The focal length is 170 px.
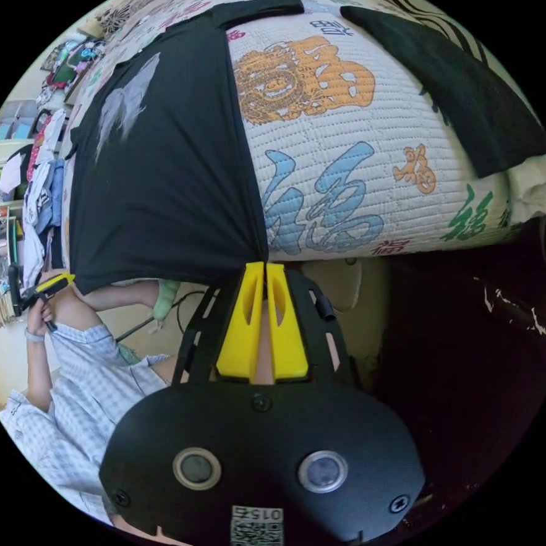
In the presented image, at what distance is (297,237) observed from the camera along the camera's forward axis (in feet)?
0.56

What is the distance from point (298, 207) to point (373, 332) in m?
0.61

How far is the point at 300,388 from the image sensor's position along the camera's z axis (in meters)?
0.05

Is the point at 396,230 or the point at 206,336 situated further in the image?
the point at 396,230

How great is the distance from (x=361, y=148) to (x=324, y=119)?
0.137ft

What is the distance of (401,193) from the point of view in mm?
124

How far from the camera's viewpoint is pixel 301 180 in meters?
0.14

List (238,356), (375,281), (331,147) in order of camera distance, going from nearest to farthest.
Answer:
(238,356) < (331,147) < (375,281)

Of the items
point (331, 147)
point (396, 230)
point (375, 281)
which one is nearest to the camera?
point (331, 147)

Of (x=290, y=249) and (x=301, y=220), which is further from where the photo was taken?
(x=290, y=249)

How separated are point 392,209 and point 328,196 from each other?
0.07m

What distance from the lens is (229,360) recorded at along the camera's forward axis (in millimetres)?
61

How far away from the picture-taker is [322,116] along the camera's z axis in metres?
0.11

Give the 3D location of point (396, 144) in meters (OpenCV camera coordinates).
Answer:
(0.114, -0.114, 0.107)

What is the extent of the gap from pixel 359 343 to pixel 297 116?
2.236 ft

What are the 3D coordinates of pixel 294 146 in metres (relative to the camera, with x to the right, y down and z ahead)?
(0.020, -0.109, 0.126)

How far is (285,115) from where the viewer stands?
0.12m

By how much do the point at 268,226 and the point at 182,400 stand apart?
15.1 centimetres

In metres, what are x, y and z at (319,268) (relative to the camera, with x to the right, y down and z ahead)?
(0.154, -0.014, 0.555)

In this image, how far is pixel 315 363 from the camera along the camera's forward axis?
0.203 feet

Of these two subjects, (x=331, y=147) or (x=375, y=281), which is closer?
(x=331, y=147)

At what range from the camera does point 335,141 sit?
11.9 centimetres

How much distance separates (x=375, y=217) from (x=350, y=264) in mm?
411
